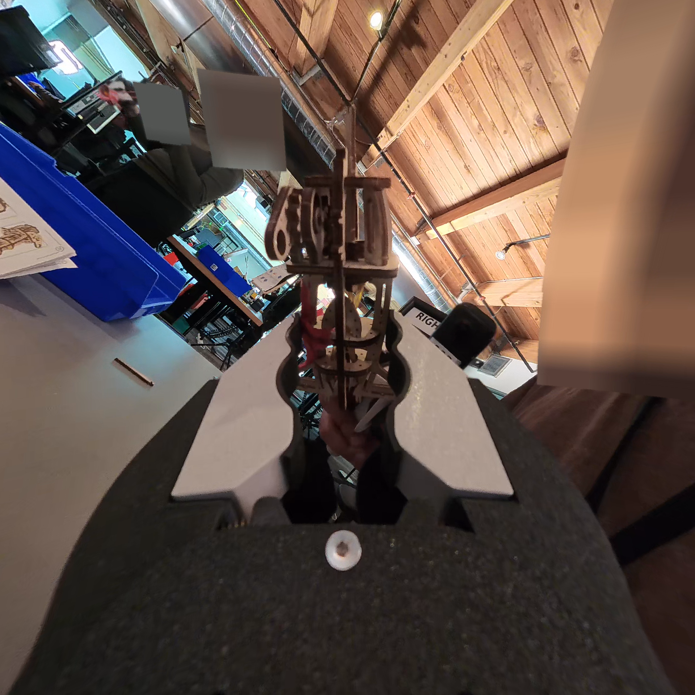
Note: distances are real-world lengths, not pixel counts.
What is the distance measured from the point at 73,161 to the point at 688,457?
13.978 ft

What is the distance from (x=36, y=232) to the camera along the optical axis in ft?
1.00

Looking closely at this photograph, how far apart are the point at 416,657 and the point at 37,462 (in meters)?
0.26

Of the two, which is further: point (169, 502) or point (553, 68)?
point (553, 68)

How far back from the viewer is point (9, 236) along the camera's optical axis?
29.2cm

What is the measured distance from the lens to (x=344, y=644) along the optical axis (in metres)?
0.04

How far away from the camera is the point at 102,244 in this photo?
15.27 inches

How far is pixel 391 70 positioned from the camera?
299.1 cm

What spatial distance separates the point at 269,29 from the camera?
3472mm

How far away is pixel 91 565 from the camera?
51 mm

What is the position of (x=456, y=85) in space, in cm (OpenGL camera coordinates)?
(98.9, 237.8, -265.1)

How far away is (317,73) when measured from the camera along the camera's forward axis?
11.880 feet

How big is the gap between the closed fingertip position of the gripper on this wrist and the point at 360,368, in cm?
2.7

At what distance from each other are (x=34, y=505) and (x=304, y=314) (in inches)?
7.65

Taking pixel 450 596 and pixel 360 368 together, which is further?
pixel 360 368

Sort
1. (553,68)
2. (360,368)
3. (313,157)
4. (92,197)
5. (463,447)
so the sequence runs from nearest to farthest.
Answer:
(463,447), (360,368), (92,197), (553,68), (313,157)

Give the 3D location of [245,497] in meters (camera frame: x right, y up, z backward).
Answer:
(-0.022, -0.033, -0.063)

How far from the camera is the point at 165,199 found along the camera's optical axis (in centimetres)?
136.3

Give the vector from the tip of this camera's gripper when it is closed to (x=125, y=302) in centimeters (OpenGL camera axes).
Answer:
(-31.4, 4.9, -25.8)

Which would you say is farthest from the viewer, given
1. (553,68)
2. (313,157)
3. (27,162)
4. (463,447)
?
(313,157)

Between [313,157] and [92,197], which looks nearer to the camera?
[92,197]

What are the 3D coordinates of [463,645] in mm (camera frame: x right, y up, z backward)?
(16, -41, -40)

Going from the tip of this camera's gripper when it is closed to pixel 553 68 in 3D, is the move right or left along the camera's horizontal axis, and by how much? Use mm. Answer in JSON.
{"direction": "right", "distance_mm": 1469}

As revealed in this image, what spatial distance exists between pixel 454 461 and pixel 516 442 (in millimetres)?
18

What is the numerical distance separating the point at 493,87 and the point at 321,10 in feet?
6.00

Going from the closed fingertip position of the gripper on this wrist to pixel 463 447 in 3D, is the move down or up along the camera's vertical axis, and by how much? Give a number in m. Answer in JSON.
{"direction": "down", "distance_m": 0.039}

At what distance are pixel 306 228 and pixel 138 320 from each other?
545 millimetres
